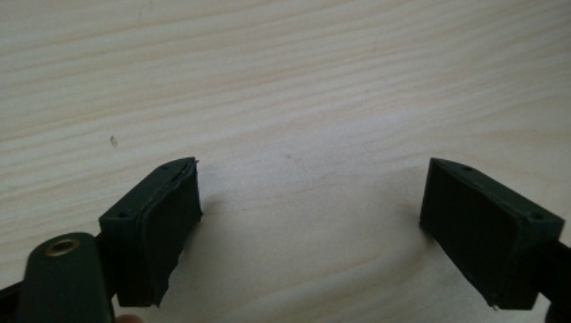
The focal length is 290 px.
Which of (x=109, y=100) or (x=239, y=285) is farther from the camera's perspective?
(x=109, y=100)

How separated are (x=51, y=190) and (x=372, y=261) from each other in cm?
11.8

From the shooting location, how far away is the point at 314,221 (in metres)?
0.103

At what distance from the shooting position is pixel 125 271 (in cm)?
6.3

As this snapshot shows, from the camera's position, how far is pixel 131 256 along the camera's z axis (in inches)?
2.42

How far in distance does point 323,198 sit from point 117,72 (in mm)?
110

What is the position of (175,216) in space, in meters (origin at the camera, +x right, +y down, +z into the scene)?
(-0.028, 0.014, 0.075)

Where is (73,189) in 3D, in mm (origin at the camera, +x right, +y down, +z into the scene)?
(-79, 10, 108)

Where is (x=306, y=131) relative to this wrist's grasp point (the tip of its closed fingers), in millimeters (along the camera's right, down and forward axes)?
(-1, -20, 7)

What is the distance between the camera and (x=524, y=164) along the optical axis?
0.376 feet

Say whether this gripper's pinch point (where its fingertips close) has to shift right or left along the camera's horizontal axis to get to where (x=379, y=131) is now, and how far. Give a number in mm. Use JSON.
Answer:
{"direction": "right", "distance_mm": 29}

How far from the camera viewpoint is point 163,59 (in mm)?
138

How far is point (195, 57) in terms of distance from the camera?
13.7cm

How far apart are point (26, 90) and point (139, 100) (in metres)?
0.049

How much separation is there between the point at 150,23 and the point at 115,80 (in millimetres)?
38

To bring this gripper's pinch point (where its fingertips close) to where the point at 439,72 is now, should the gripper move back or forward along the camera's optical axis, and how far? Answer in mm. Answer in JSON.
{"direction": "forward", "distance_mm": 23}

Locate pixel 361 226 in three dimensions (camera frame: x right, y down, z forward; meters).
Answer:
(0.027, 0.023, 0.103)

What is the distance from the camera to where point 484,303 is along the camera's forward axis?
0.092 metres

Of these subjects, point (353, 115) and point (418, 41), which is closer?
point (353, 115)

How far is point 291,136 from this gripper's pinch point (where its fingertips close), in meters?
0.020

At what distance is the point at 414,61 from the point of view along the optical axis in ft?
0.457

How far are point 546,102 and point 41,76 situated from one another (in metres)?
0.225

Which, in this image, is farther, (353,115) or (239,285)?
(353,115)

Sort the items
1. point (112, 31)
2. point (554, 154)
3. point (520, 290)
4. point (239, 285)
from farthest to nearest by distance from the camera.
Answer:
point (112, 31) → point (554, 154) → point (239, 285) → point (520, 290)

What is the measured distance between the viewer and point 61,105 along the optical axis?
4.83 inches

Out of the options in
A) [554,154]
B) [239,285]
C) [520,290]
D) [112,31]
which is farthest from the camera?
[112,31]

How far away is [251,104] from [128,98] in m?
0.054
